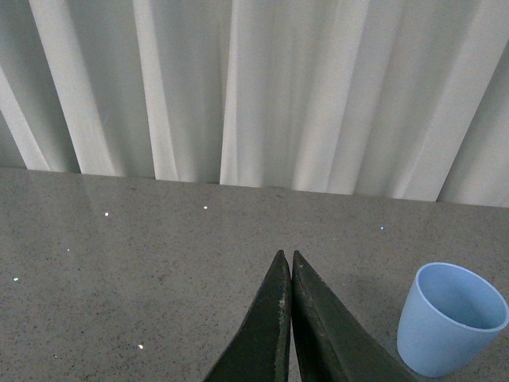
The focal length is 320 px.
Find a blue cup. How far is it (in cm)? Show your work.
Pixel: (455, 312)
Opposite edges: (402, 357), (482, 277)
Apparent span = √((482 - 402)² + (357 - 277)²) = 113 px
Real span ≈ 11.6 cm
Distance from the camera = focal length × real span / apparent span = 320 × 11.6 / 113 = 32.8 cm
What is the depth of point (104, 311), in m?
0.38
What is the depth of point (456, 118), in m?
0.51
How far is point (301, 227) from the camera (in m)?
0.54
